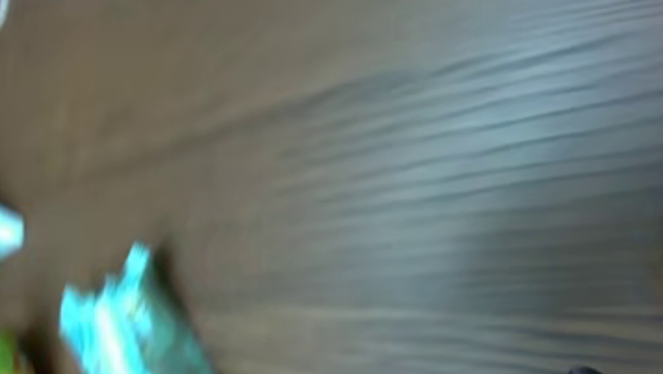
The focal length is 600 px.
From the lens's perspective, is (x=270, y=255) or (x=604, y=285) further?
(x=270, y=255)

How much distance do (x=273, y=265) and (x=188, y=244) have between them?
0.06 metres

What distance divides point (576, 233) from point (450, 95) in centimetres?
8.4

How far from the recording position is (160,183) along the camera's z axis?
1.153ft

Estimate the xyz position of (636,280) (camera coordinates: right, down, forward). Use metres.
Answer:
(0.131, 0.040, 0.275)

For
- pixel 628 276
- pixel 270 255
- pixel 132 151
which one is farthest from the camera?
pixel 132 151

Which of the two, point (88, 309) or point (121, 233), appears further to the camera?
point (121, 233)

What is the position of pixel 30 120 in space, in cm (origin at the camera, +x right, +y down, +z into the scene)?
(-20.1, -4.5, 38.2)

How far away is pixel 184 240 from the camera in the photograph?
0.35 m

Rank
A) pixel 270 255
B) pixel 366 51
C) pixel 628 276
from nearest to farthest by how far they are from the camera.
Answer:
pixel 628 276
pixel 366 51
pixel 270 255

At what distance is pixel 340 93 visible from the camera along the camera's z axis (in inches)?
12.34

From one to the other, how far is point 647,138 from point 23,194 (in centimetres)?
36.2

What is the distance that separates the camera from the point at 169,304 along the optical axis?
13.59 inches

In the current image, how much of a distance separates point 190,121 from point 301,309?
0.12m

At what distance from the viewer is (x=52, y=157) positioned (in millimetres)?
377

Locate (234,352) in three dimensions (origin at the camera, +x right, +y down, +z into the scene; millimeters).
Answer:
(-56, 94, 341)

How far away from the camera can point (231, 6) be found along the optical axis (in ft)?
1.08

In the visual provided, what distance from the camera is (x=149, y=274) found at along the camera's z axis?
1.109ft

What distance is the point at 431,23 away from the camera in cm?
29.7

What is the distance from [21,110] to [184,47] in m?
0.13

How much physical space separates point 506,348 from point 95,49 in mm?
288

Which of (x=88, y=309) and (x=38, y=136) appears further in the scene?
(x=38, y=136)

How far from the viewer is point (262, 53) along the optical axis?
32.6 cm
